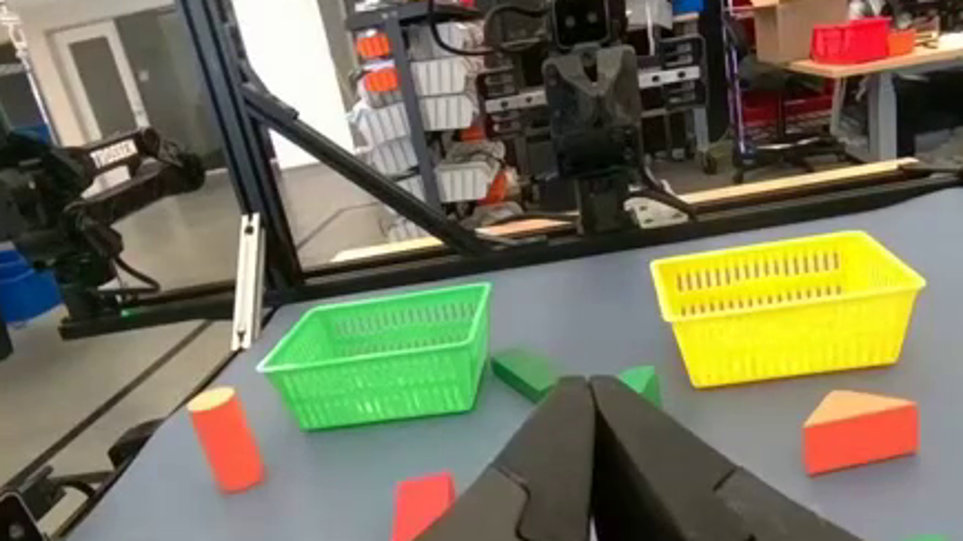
How far ahead of the fingertips, along the approach axis, is the green block @ (524,369)? Use centimeters. Round it. Spell it out.

thirty-five centimetres

